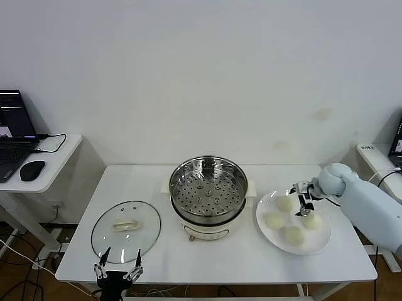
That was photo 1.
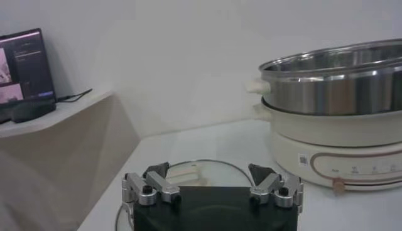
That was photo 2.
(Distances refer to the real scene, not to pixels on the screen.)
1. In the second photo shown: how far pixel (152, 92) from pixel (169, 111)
approximately 0.093 m
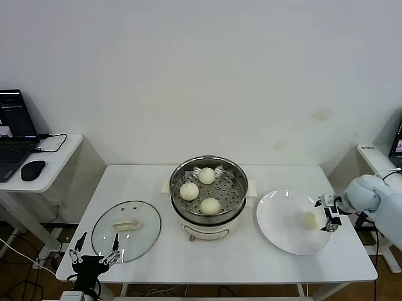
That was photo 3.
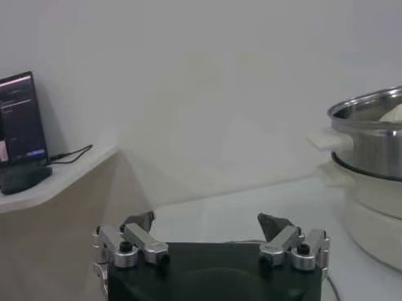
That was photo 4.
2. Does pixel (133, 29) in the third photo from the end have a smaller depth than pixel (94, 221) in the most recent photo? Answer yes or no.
yes
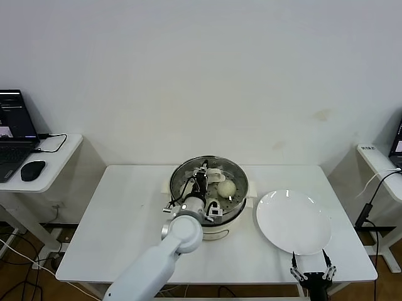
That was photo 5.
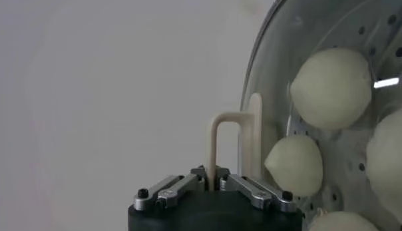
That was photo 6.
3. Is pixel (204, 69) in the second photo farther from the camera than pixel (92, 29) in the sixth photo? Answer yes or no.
yes
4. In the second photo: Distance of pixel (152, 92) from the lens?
approximately 0.761 m
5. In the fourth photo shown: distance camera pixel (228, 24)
approximately 0.661 m
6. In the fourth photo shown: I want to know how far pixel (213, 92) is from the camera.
approximately 0.705 m
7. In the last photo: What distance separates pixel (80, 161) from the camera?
approximately 0.471 m
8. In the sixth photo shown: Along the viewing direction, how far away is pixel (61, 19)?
approximately 0.490 m
